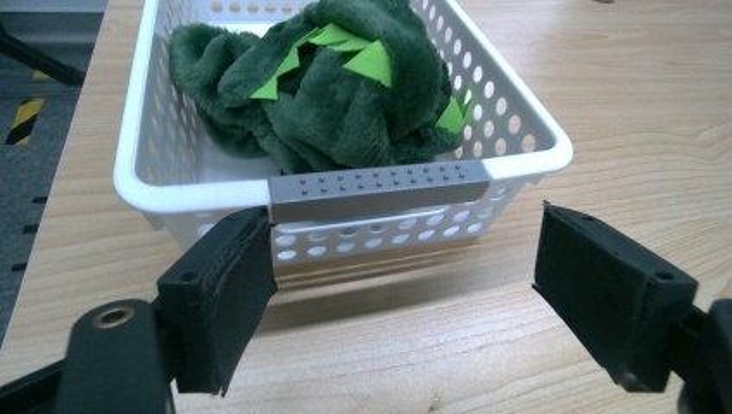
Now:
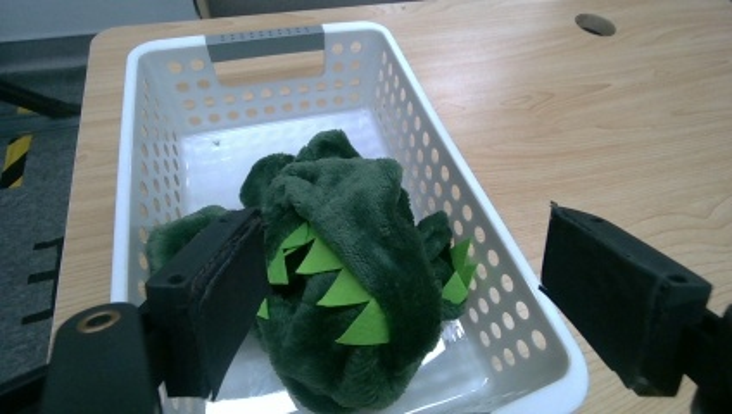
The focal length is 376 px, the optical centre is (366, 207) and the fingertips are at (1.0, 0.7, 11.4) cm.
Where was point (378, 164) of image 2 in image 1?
out of view
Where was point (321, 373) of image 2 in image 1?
[325, 122]
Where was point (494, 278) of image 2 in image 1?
[489, 106]
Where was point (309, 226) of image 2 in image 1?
[323, 28]
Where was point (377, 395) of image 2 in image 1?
[377, 142]
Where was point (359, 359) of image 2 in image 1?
[364, 92]
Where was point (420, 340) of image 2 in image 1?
[418, 98]
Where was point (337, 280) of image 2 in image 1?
[346, 42]
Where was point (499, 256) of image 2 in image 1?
[496, 84]
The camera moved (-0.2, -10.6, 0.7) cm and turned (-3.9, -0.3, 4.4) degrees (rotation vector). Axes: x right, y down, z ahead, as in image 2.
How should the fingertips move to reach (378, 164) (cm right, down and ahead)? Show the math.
Match in image 1: out of view, so can't triangulate
Estimated depth ~ 16.7 cm
Right of the camera = (x - centre x) * depth / focal length = (378 - 366) * 16.7 / 376 = 0.5 cm
Down from the camera = (y - centre y) * depth / focal length = (164 - 207) * 16.7 / 376 = -1.9 cm
Offset = (right, down, depth) - fingertips = (0.5, -1.9, 16.7) - (1.0, 0.7, 11.4) = (-0.5, -2.6, 5.3) cm
If I closed now, would that point be between the fingertips? no
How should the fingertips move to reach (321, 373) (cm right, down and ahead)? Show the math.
Match in image 1: (325, 122)
Lens distortion: small
Corrected for the turn = (325, 122) rotated by (3.9, 0.3, -4.4) degrees = (319, 98)
Parallax in y = 98 - 373 = -275 px
Pixels from centre = 98 - 207 = -109 px
Depth = (focal length * move down - pixels from centre * move ahead) / parallax = (376 * (-10.6) - (-109) * 0.7) / (-275) = (-3985.6 - (-76.3)) / (-275) = -3909.3 / (-275) = 14.2 cm
Right of the camera = (x - centre x) * depth / focal length = (321 - 366) * 14.2 / 376 = -1.7 cm
Down from the camera = (y - centre y) * depth / focal length = (373 - 207) * 14.2 / 376 = 6.3 cm
Offset = (right, down, depth) - fingertips = (-1.7, 6.3, 14.2) - (1.0, 0.7, 11.4) = (-2.7, 5.6, 2.8) cm
If I closed now, would that point be between the fingertips? no
